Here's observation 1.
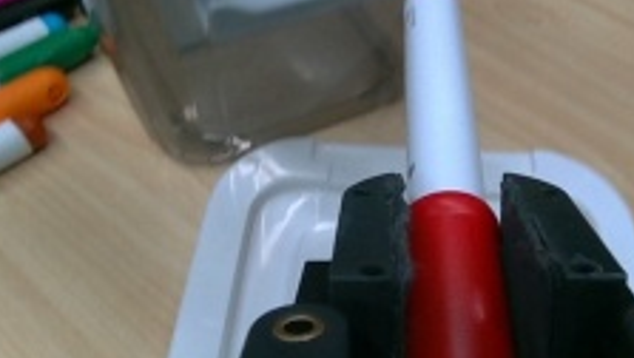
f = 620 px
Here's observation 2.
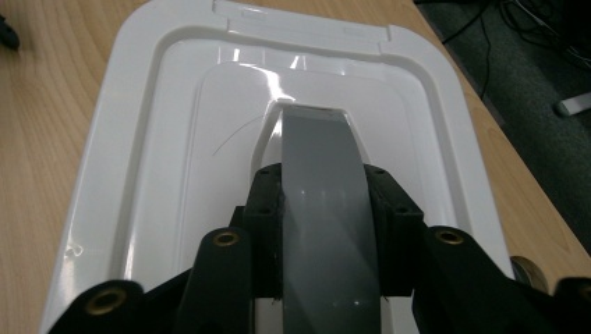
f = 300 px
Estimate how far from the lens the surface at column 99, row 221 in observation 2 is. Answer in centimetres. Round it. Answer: About 18 centimetres
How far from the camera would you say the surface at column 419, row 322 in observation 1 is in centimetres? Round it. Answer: About 9 centimetres
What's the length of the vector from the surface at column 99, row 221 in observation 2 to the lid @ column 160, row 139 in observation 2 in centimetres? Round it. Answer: About 7 centimetres
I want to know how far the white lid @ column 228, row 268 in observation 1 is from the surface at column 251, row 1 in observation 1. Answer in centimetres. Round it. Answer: About 10 centimetres
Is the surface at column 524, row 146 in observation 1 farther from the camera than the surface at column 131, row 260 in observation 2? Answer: Yes
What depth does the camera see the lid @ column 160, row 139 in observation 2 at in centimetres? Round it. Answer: About 22 centimetres
